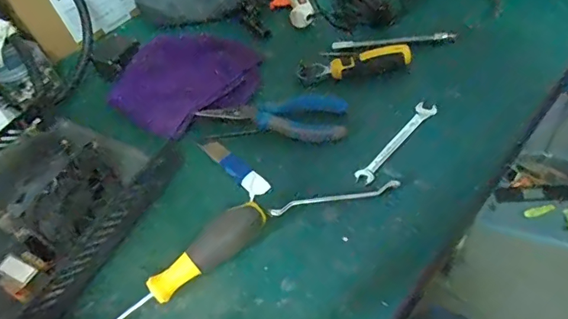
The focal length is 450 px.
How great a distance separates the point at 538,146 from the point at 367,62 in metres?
1.033

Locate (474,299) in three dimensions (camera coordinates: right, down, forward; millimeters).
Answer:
(510, 377, 1208)

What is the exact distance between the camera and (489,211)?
1278 mm

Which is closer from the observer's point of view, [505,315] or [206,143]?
[206,143]

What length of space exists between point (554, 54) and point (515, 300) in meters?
0.818

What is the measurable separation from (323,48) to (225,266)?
0.298 m

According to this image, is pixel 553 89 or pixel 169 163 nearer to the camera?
pixel 169 163

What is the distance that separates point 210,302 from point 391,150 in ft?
0.717

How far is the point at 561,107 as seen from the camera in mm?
1173

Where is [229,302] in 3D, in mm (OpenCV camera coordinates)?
(-45, 118, 371)

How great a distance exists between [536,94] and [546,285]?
73.0cm

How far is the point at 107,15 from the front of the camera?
0.647m

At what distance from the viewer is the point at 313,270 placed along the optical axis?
378 millimetres

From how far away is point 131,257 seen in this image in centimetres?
40.2

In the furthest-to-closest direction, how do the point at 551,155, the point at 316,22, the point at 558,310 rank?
the point at 551,155, the point at 558,310, the point at 316,22

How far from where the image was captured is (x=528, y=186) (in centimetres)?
134.3

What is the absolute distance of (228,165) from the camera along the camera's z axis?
464 millimetres

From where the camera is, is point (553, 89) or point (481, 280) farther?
point (481, 280)

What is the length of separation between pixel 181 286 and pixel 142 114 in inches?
8.51

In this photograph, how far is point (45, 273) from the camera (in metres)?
0.378

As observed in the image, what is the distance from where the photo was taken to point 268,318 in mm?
359

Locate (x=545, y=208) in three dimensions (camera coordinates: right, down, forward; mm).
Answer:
(746, 139, 1288)

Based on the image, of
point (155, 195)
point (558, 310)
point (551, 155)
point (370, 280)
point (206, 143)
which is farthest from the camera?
point (551, 155)
